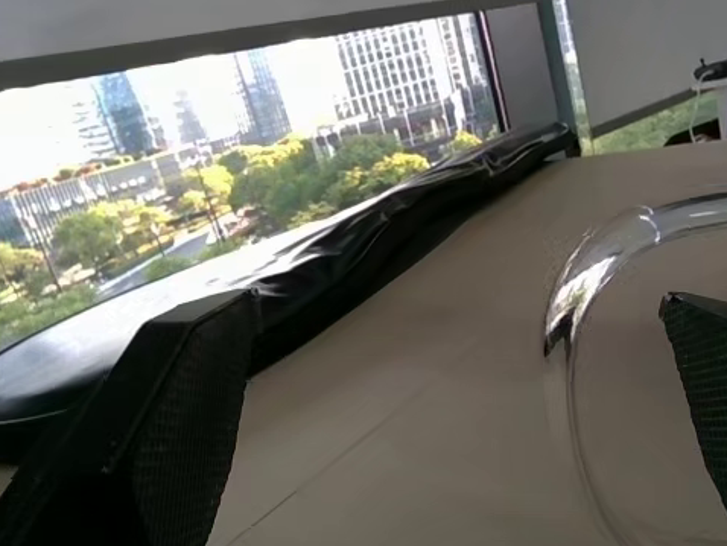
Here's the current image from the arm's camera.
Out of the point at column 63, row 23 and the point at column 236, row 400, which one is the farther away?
The point at column 63, row 23.
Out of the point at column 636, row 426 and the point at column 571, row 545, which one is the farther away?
The point at column 636, row 426.
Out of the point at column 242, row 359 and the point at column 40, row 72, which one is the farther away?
The point at column 40, row 72.
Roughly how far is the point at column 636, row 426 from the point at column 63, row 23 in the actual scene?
20.1 inches.
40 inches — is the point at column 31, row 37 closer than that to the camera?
Yep.
